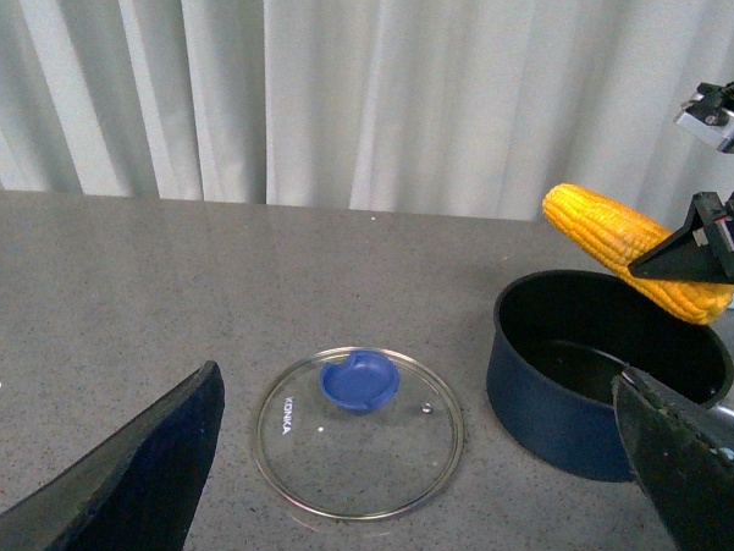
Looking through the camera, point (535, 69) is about 62 cm away.
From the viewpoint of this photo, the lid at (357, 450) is 37 cm away.
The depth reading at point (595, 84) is 64 cm.
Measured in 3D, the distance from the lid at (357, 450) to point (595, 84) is 56 cm.
